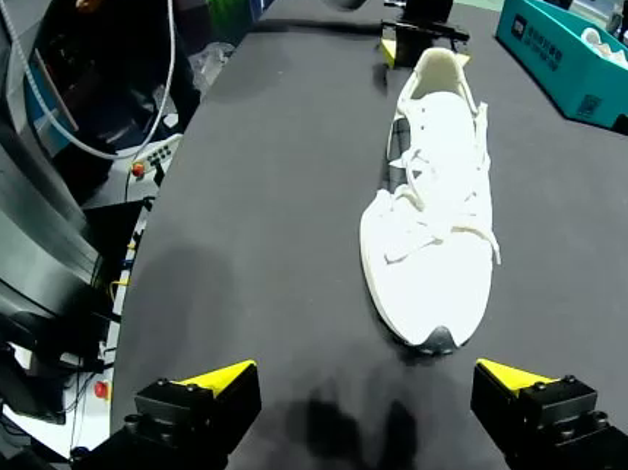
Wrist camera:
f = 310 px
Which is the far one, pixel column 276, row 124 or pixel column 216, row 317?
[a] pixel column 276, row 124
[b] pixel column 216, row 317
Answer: a
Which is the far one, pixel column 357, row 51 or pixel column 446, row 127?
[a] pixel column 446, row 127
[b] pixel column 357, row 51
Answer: b
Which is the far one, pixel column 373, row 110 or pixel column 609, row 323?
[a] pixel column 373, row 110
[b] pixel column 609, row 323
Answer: a
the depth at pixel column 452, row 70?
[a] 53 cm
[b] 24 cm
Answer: b
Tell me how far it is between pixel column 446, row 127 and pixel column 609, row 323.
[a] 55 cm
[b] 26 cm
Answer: b
